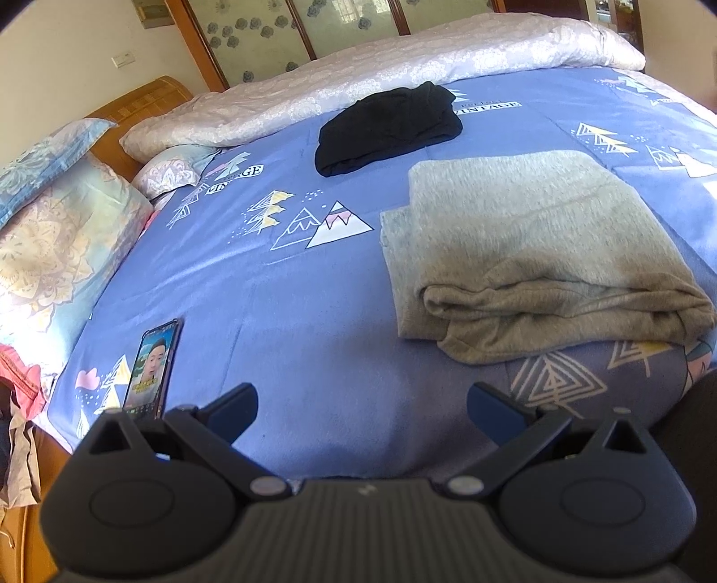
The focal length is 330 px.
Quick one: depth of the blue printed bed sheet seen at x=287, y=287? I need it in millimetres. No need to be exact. approximately 371mm
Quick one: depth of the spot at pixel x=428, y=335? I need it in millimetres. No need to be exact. approximately 245mm
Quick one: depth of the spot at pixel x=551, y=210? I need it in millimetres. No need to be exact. approximately 248mm
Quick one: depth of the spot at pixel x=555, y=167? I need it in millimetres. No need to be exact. approximately 281mm
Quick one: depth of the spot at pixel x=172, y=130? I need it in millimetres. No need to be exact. approximately 921mm
